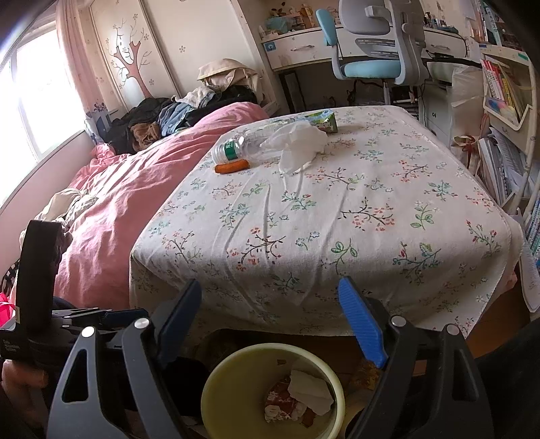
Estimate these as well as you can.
1. Where in the image can you see the floral cloth? Answer absent if you can't see it.
[338, 209]
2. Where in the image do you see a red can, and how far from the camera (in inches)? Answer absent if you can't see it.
absent
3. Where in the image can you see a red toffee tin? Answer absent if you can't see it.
absent
4. What's farther from the viewpoint: the point at [378, 94] or the pink quilt at [128, 189]? Answer absent if you can't see it.
point at [378, 94]
